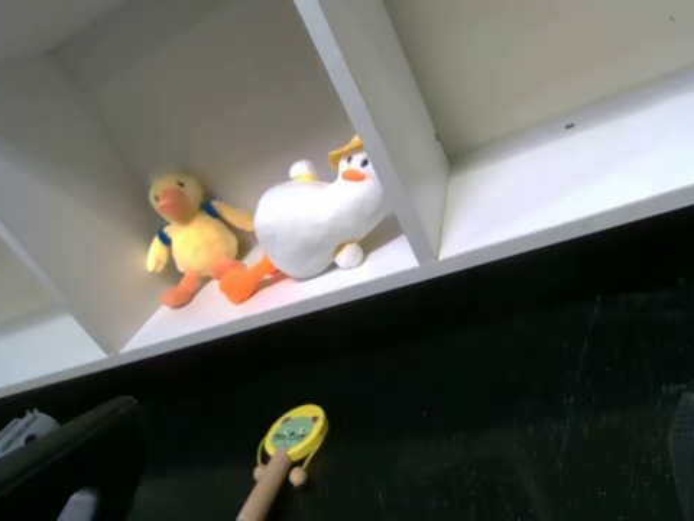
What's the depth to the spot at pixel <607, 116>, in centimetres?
37.7 cm
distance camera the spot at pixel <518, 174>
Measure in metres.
0.364 m
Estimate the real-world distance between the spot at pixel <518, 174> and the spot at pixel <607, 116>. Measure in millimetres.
95 mm
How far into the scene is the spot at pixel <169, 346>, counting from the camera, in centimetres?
41.7 cm
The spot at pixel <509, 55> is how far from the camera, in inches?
16.1 in
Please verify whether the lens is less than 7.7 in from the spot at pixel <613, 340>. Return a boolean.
False
